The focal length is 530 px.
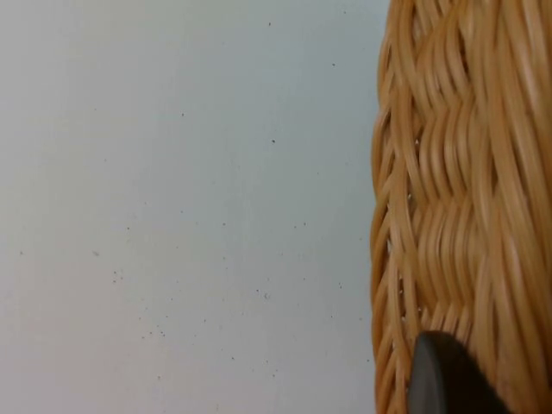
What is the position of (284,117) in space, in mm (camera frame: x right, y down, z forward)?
(2, -48, 256)

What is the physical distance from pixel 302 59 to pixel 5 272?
16.6 centimetres

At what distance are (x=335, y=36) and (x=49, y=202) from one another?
0.156 m

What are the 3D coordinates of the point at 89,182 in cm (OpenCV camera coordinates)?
(-8.8, -1.6, 24.8)

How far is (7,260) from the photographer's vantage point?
23.1 centimetres

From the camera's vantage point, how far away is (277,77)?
0.844 ft

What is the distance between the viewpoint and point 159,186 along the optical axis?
9.74 inches

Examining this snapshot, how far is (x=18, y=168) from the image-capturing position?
0.239 meters

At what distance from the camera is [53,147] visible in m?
0.246

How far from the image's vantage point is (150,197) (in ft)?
0.809

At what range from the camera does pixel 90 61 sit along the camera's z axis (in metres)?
0.251

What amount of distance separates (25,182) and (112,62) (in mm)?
68

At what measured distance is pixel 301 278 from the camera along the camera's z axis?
251 millimetres

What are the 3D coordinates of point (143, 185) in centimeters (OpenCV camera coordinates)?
(-6.3, -1.5, 24.7)

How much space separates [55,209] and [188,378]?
3.87 inches

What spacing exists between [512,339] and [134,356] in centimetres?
18.9

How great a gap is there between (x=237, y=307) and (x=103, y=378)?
0.068 meters

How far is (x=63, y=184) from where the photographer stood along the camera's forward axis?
0.805 feet
